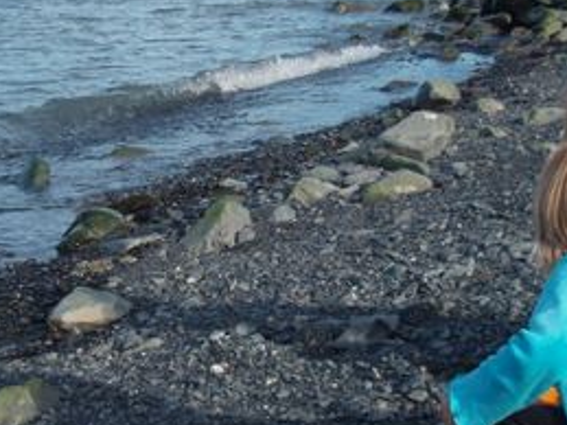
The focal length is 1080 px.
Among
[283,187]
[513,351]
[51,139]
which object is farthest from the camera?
[51,139]

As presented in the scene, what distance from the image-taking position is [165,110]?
78.9 feet

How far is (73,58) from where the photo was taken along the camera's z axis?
1245 inches

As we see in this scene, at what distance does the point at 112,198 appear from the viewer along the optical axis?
15945 mm

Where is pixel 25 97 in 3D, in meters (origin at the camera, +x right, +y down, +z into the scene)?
(-6.17, -2.75, 25.36)

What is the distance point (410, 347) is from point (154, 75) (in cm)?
2115

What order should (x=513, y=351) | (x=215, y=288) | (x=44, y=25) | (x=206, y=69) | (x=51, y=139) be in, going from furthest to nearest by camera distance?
(x=44, y=25) > (x=206, y=69) > (x=51, y=139) > (x=215, y=288) > (x=513, y=351)

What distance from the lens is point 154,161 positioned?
1875 centimetres

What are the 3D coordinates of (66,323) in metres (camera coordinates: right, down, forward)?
(-2.03, 1.04, 10.04)

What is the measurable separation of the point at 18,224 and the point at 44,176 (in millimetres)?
2606

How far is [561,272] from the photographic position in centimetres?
444

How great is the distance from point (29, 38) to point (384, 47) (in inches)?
495

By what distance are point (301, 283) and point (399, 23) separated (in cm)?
3026

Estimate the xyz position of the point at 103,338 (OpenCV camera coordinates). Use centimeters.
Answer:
(-157, 110, 943)

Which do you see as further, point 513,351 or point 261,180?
point 261,180

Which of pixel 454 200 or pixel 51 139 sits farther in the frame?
pixel 51 139

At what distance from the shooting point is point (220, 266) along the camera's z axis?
11013mm

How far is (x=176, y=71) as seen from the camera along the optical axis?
28.9 meters

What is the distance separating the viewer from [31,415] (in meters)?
7.66

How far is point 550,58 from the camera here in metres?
25.8

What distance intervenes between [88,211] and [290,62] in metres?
16.2

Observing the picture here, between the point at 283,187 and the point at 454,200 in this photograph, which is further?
the point at 283,187

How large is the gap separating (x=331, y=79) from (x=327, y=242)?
1653 cm
